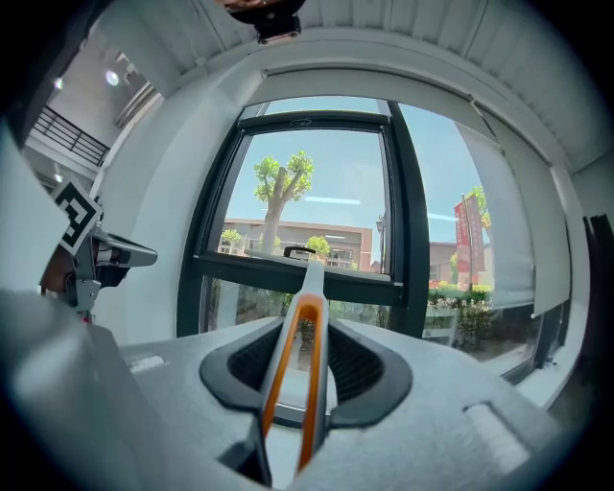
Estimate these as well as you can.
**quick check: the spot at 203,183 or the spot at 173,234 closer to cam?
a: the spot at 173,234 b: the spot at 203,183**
a

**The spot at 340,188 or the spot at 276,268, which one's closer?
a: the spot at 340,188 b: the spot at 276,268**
b

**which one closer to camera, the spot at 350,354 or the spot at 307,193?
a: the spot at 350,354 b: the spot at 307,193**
a

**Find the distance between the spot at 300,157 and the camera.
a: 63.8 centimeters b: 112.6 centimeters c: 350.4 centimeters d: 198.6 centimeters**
a

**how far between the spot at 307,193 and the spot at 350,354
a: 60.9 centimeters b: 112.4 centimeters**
a

